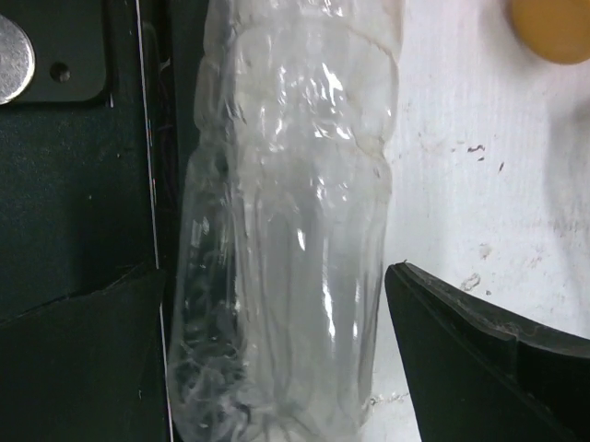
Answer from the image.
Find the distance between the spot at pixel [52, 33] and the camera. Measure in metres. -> Looks like 0.128 metres.
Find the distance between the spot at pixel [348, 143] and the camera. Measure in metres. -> Looks like 0.141 metres.
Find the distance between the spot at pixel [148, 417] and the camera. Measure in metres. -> Looks like 0.161 metres.
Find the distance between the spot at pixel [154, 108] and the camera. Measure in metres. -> Looks like 0.146 metres.
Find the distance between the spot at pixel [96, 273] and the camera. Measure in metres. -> Looks like 0.147 metres.
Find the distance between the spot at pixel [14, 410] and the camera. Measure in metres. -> Looks like 0.065 metres.
